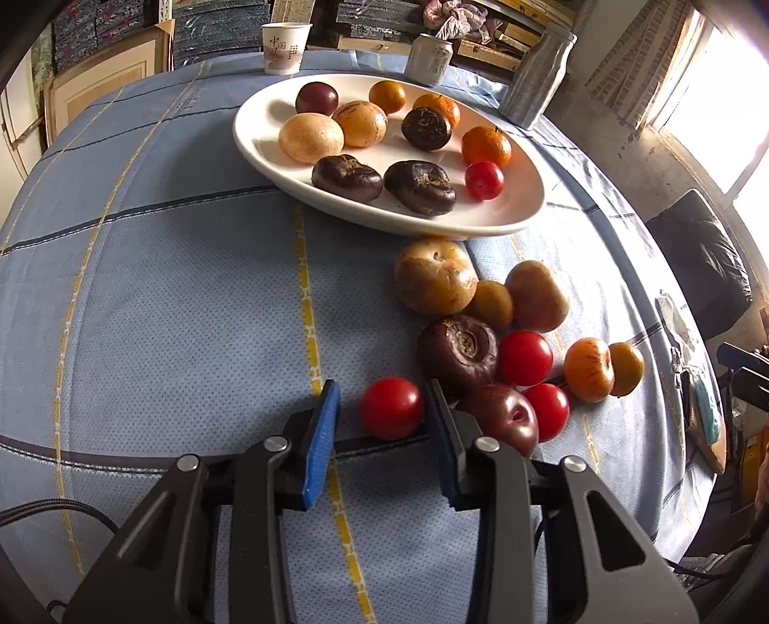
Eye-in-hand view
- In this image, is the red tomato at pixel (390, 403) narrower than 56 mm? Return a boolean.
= true
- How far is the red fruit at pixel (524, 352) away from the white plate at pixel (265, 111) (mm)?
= 257
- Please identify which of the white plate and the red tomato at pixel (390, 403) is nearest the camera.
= red tomato
